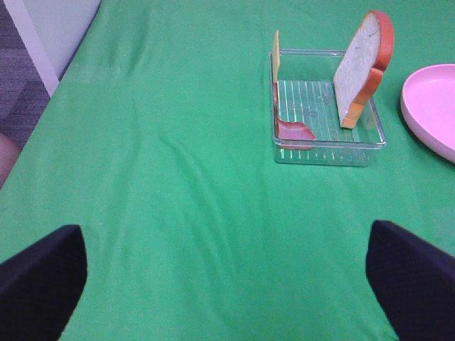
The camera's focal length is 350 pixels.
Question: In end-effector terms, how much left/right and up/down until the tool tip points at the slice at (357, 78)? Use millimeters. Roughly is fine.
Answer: right 177, up 2

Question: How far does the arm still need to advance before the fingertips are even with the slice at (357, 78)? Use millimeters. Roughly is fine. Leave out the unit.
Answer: 361

